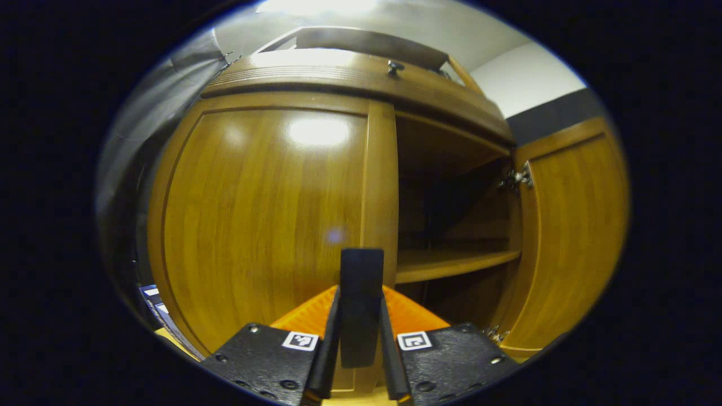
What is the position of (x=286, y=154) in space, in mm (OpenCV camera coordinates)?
(-66, -52, 145)

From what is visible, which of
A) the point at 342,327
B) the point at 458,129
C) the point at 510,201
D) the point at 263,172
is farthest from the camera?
the point at 510,201

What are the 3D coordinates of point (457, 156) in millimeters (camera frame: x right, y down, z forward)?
(188, -107, 300)

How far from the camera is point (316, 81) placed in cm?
15.9

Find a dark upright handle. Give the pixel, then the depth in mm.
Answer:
[361,298], 110 mm

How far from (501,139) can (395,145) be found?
24.1cm

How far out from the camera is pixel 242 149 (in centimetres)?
13.6

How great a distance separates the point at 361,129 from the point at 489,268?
395mm

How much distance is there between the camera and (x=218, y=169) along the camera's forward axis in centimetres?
12.7

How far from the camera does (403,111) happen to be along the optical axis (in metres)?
0.193

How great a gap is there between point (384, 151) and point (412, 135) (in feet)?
0.357

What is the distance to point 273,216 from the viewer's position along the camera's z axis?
0.136 m

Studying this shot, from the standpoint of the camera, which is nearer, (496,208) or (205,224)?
(205,224)

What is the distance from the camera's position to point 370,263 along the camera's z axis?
0.116m

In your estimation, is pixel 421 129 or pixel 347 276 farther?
pixel 421 129

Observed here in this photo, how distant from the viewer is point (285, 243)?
13.5 cm

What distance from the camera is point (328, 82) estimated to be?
6.36 inches

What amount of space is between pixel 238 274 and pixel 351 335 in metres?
0.108
